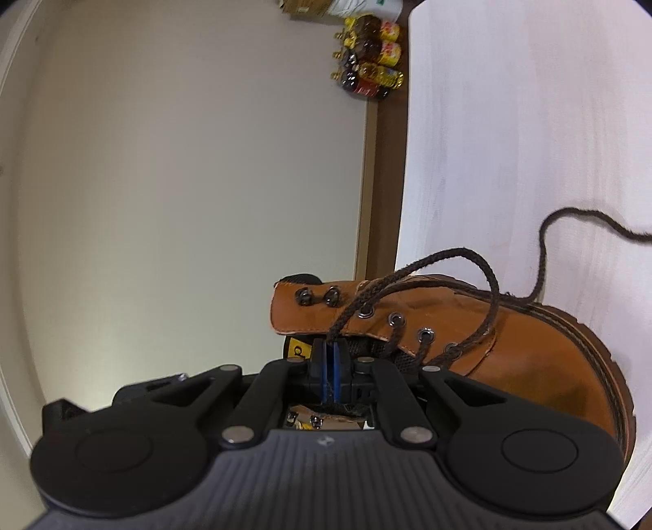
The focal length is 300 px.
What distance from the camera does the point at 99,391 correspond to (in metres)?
1.49

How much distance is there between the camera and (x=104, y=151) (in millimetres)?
1276

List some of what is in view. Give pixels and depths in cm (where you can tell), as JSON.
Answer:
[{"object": "boot", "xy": [530, 367]}, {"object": "lace", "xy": [402, 272]}, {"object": "table", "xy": [509, 122], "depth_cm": 22.8}]

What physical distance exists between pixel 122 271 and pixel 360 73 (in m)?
1.82

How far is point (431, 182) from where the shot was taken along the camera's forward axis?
1.198 ft

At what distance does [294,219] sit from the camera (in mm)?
1792

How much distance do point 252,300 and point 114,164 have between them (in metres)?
1.20

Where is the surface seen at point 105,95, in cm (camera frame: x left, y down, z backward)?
(132.7, -109.6, -117.6)

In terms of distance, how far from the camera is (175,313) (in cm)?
164.0

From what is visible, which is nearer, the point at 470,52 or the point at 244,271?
the point at 470,52

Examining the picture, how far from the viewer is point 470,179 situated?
11.66 inches

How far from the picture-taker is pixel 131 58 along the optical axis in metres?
1.17

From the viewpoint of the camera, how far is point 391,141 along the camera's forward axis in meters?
1.67

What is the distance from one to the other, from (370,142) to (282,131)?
581 millimetres

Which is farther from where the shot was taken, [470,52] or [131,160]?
[131,160]

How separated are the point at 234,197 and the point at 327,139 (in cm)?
67.5

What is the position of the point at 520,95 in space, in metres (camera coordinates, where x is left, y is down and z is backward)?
(-0.185, -0.176, -0.206)
